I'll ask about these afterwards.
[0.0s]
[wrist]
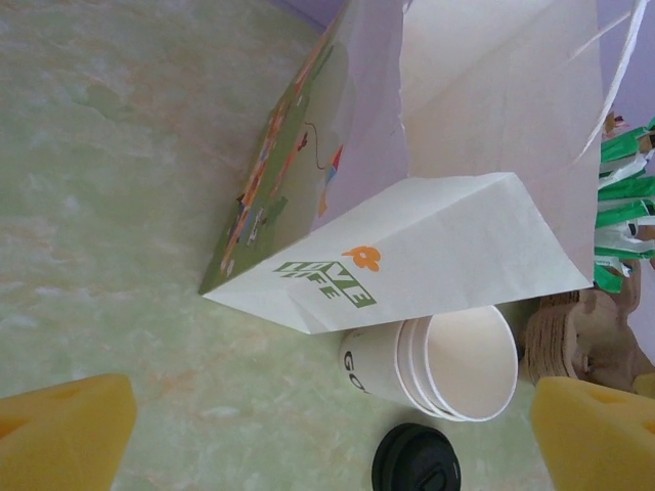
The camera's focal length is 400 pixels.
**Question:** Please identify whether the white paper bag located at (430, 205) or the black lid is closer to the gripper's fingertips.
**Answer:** the white paper bag

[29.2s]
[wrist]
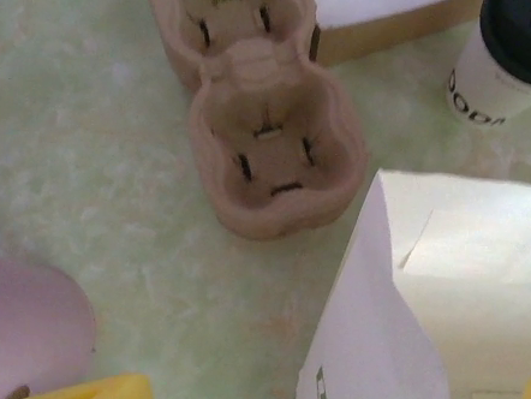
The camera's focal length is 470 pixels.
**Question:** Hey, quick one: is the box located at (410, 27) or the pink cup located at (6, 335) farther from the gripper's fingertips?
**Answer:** the box

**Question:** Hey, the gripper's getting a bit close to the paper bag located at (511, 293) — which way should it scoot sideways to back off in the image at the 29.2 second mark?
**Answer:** left

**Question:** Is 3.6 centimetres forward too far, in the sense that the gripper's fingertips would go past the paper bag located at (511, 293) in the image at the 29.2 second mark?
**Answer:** no

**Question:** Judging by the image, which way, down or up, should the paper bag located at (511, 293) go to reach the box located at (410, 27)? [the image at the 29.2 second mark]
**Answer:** up

